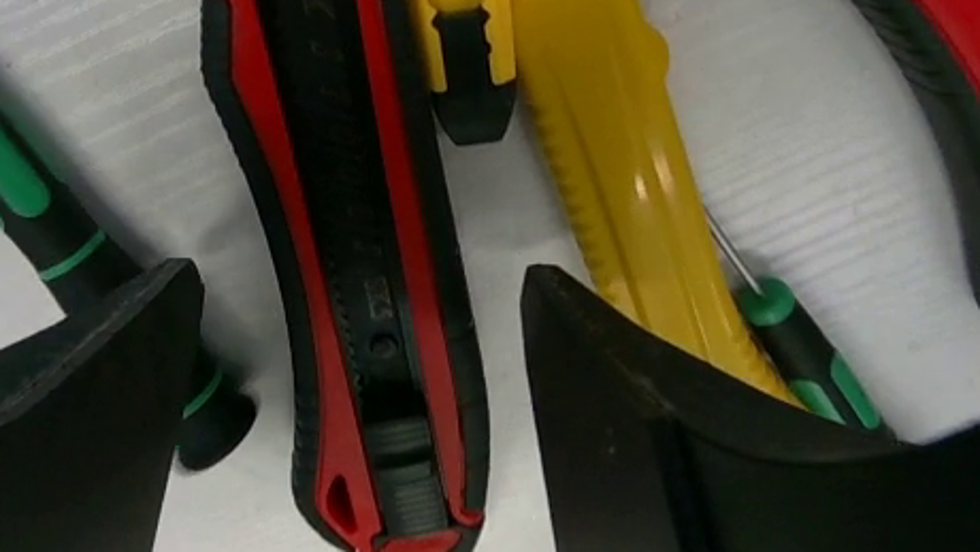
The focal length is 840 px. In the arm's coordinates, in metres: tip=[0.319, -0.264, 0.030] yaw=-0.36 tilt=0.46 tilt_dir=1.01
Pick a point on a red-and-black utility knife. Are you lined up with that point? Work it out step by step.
Red-and-black utility knife: pixel (344, 261)
Where the gripper would land: (356, 281)
Offset right in the image ≈ -0.003 m
Offset up in the image ≈ 0.007 m
Image right, in the arm's axes = (cos(yaw), sin(yaw)) = (cos(-0.36), sin(-0.36)) = (0.936, -0.352)
Image up, in the arm's axes = (-sin(yaw), cos(yaw)) = (0.352, 0.936)
Move = offset right × image right + offset up × image up = -0.003 × (0.936, -0.352) + 0.007 × (0.352, 0.936) = (0.000, 0.008) m
New position = tip + move = (0.319, -0.264) + (0.000, 0.008) = (0.319, -0.256) m
Length of the move = √(0.000² + 0.008²) = 0.008 m
Lined up (within 0.02 m)? 0.008 < 0.02, so yes
